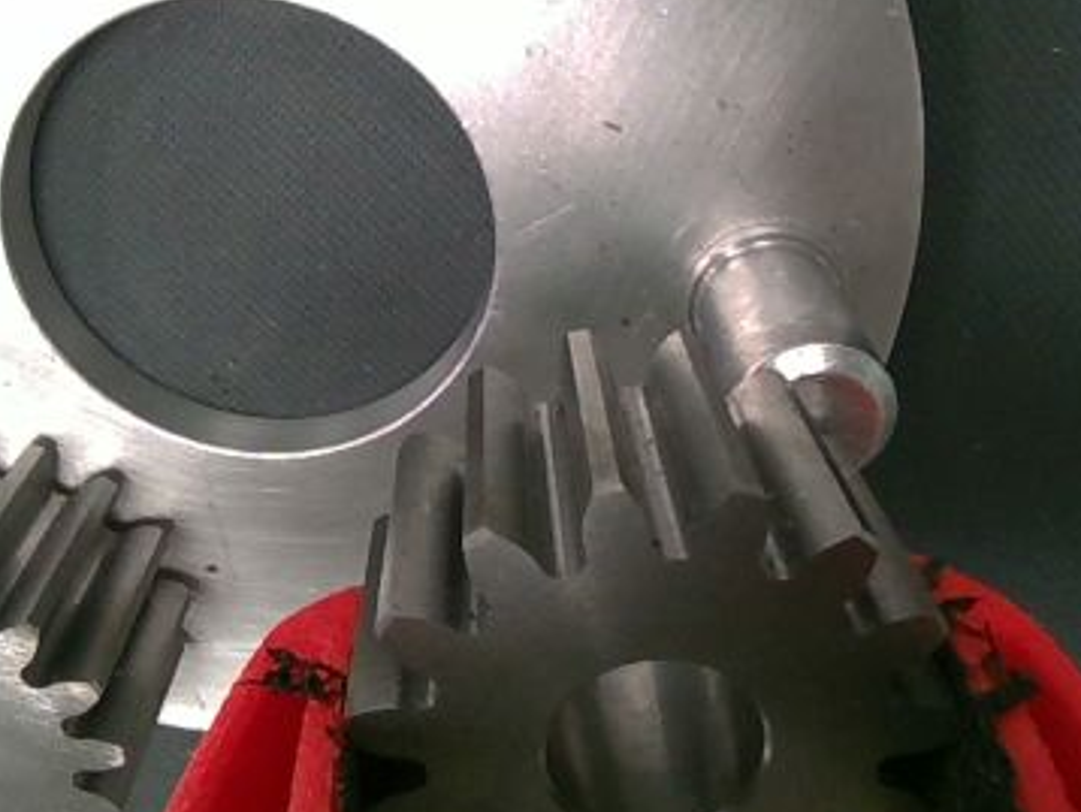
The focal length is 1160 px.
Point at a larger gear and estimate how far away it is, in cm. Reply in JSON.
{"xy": [653, 629], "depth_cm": 7.3}
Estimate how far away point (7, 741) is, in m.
0.113
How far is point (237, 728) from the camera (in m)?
0.073
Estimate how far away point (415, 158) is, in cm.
12.2
